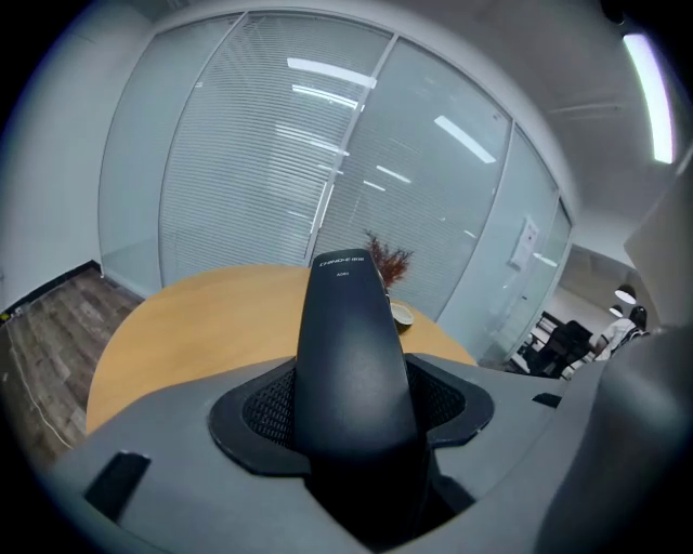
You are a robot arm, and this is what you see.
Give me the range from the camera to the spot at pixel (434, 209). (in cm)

roughly 85.2 cm

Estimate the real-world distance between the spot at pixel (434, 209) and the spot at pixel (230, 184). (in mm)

roughly 1131 mm

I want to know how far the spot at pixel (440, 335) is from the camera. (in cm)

roughly 56.0 cm

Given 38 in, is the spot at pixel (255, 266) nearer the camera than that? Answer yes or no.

yes

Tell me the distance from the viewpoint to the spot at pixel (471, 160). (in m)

roughly 0.755 m

